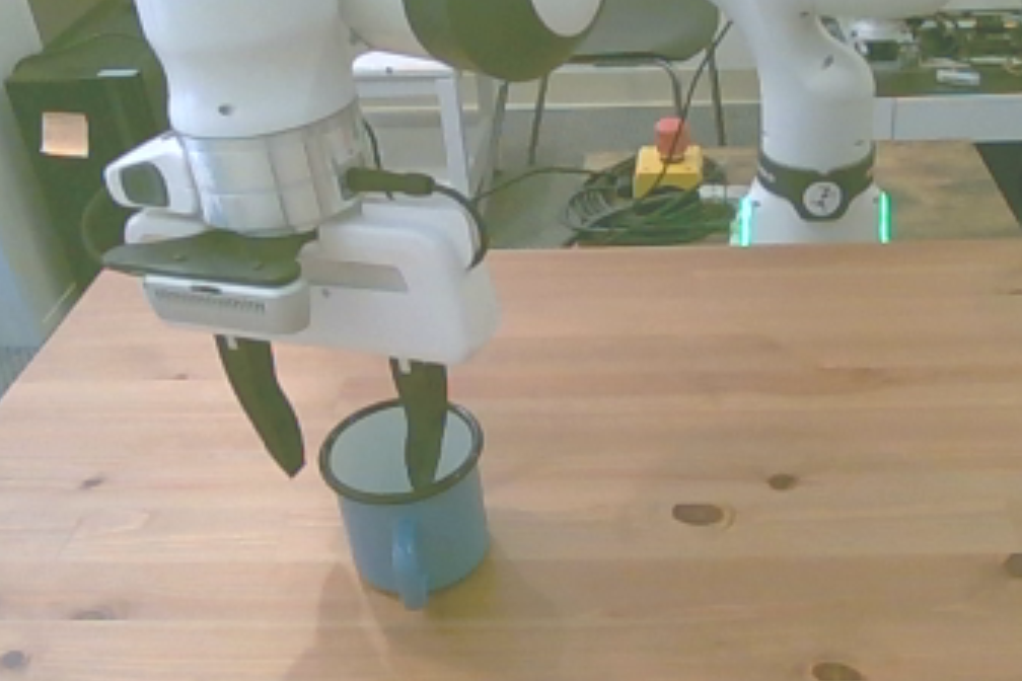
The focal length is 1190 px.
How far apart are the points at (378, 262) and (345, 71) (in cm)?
9.2
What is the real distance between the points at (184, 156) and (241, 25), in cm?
7.8
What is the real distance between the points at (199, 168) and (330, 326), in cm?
10.3
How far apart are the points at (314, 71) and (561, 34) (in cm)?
11.3
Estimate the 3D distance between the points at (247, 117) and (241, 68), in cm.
2.2
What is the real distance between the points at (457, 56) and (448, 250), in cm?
9.0
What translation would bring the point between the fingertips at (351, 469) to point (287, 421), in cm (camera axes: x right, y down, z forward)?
-3.8, -2.8, 0.3
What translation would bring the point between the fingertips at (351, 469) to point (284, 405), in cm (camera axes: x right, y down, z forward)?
-3.8, -3.7, -0.1
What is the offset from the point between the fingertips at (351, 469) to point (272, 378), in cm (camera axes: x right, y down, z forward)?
-4.1, -5.3, -1.5
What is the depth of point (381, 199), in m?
0.573
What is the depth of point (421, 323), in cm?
58.5
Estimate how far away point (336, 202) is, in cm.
56.8
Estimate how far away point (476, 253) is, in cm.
58.8
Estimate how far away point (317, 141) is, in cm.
54.9
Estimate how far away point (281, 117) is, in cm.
53.6
